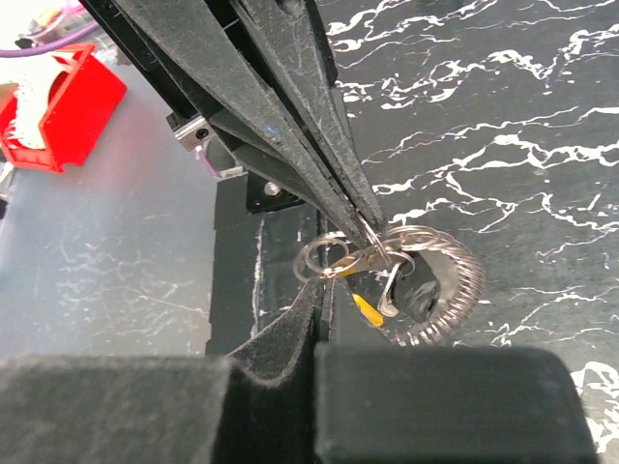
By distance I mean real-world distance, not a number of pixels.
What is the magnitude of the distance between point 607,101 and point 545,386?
431 millimetres

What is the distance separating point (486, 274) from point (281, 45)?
0.905 feet

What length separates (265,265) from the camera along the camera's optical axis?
433mm

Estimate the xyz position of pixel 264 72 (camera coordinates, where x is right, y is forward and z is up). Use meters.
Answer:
(-0.014, 0.140, 0.053)

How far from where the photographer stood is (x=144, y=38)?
139mm

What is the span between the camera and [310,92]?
0.434 ft

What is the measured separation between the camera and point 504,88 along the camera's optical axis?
405 millimetres

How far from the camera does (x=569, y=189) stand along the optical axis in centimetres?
33.7

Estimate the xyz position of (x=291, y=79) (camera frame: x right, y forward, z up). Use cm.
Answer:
(-0.5, 13.1, 4.7)

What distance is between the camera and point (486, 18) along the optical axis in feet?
1.48

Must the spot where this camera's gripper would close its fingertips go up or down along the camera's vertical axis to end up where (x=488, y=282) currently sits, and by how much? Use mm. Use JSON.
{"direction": "down", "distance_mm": 23}

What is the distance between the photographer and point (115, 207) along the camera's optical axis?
566 millimetres

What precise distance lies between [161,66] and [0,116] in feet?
2.01

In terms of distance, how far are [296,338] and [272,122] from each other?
7.4cm

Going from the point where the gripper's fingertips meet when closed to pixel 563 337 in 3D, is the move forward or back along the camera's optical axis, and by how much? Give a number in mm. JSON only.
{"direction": "forward", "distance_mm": 145}

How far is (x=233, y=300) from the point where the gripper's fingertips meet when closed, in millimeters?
294

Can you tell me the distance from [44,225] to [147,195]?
179 millimetres

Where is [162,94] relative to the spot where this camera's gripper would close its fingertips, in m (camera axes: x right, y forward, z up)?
(-0.065, 0.024, 0.074)

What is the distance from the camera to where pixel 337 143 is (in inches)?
5.35

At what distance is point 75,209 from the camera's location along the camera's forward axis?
599 millimetres

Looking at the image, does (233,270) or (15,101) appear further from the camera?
(15,101)

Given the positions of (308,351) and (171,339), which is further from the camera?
(171,339)

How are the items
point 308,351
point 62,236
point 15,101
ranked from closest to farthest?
point 308,351, point 62,236, point 15,101

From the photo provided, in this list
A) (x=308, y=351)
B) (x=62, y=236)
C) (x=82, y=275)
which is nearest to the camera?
(x=308, y=351)

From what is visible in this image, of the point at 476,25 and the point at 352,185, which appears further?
the point at 476,25

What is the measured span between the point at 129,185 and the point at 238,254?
0.22m

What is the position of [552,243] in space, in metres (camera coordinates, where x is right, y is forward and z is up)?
(0.199, 0.326, -0.009)
